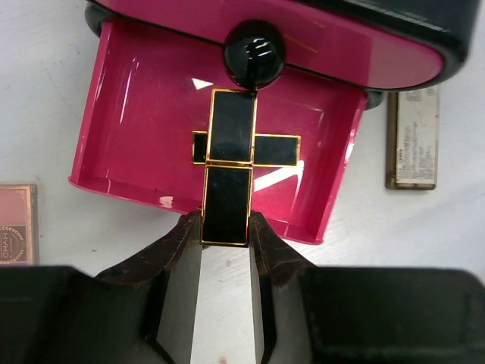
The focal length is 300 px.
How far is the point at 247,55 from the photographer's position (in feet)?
0.427

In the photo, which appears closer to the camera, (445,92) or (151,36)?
(151,36)

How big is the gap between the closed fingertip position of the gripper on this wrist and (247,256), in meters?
0.157

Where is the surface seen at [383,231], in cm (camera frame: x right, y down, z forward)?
(15.7, 5.0, 31.6)

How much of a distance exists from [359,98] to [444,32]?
79mm

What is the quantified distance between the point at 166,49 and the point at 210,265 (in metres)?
0.194

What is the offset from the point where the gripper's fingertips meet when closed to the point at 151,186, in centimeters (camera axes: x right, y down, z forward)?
(-5.8, -1.5, 7.1)

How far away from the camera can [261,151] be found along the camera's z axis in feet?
0.659

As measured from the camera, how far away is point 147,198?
0.208 m

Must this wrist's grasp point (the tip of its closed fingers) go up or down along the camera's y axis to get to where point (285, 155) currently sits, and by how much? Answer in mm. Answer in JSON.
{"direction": "up", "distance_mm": 37}

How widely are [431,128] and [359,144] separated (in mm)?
77

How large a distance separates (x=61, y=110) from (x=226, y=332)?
26.1cm

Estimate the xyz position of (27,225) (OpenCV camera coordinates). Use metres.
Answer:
(-0.184, 0.036, 0.260)

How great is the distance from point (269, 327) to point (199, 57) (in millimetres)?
185

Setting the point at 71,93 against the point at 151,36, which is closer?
the point at 151,36

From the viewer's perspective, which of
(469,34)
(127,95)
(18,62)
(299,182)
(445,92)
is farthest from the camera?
(445,92)

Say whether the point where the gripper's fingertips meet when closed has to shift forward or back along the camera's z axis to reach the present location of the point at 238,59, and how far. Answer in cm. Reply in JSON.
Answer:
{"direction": "back", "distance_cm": 1.8}

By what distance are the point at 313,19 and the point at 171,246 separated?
10.2 cm

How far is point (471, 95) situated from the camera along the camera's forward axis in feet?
1.074

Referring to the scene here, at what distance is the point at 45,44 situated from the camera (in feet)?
0.863

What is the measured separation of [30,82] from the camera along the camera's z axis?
10.32 inches

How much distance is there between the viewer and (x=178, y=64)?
0.209m

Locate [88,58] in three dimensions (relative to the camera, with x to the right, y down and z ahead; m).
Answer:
(-0.135, -0.115, 0.269)

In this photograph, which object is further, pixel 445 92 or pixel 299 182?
pixel 445 92

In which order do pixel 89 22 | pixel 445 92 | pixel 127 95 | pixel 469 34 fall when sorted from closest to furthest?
pixel 469 34 → pixel 89 22 → pixel 127 95 → pixel 445 92

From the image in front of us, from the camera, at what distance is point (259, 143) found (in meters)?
0.200

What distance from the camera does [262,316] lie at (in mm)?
63
